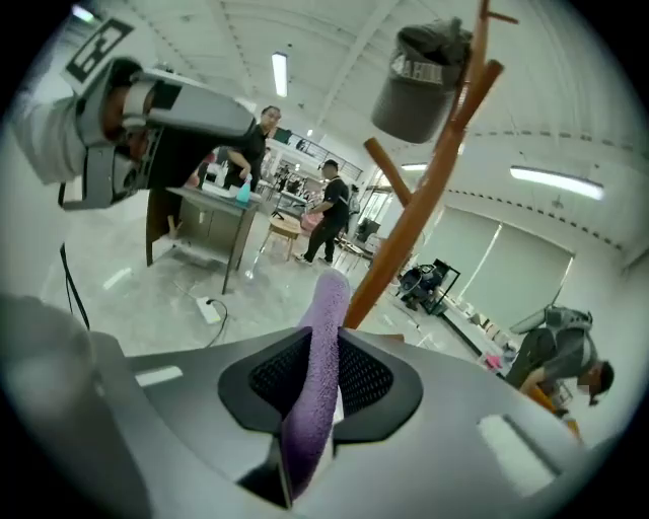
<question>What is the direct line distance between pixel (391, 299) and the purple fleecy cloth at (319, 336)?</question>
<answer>around 2.72 meters</answer>
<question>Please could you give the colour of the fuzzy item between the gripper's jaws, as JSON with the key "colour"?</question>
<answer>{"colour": "purple"}</answer>
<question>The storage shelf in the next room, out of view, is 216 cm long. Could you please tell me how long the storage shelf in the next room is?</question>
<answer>216 cm</answer>
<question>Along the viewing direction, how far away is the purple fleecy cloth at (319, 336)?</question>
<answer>around 0.09 meters</answer>
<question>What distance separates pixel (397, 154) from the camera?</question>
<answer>around 3.02 meters</answer>
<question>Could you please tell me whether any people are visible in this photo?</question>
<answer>Yes, there are people.</answer>
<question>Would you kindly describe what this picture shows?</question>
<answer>A gripper holds a fuzzy purple item in front of a wooden stand with a dark grey hat hanging on it, in a bright room with people and tables in the background.</answer>
